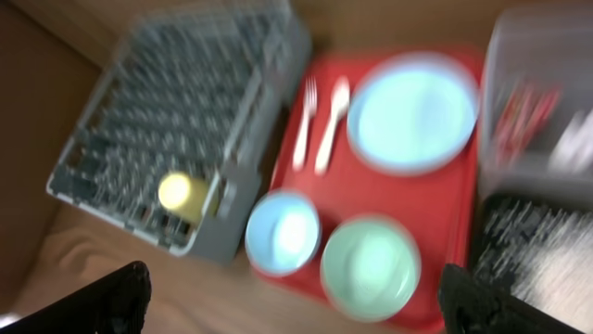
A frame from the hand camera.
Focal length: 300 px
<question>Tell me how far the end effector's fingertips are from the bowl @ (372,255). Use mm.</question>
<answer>It measures 351 mm.</answer>
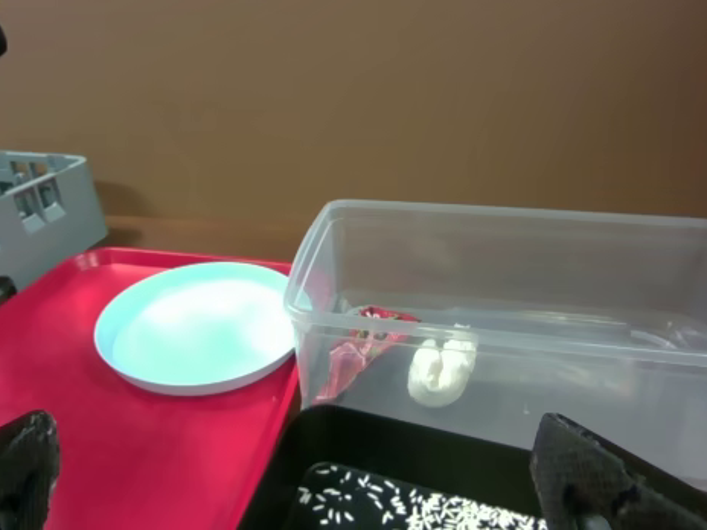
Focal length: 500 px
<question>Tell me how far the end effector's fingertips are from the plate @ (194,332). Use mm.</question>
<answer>It measures 355 mm.</answer>
